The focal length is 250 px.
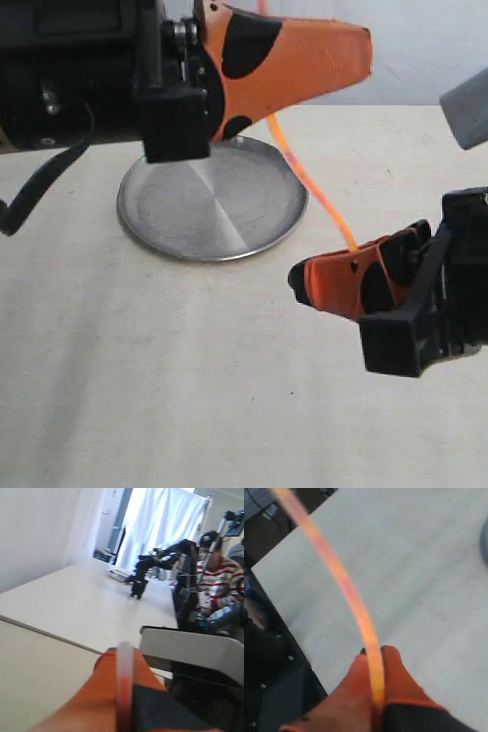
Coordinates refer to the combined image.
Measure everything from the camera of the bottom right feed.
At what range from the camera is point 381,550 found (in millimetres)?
566

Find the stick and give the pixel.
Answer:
(343, 585)

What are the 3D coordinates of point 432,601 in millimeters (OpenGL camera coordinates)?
(116, 14, -431)

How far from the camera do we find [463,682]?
34.1cm

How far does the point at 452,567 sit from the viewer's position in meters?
0.450

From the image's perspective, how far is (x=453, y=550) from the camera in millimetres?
469

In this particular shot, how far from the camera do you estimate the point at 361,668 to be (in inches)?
3.73

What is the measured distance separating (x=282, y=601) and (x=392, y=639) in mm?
332

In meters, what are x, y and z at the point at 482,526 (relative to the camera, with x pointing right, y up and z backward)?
(0.221, 0.158, -0.461)

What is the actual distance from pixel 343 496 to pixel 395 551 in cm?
35.9

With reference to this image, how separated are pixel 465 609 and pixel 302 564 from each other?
0.455 meters

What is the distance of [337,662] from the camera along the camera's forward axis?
0.460 metres

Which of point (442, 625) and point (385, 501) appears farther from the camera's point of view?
point (385, 501)

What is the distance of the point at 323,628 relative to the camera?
0.522m

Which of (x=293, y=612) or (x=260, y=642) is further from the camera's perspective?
(x=293, y=612)

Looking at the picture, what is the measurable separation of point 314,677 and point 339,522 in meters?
0.445

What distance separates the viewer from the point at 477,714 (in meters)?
0.313

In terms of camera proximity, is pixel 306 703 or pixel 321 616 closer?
pixel 306 703
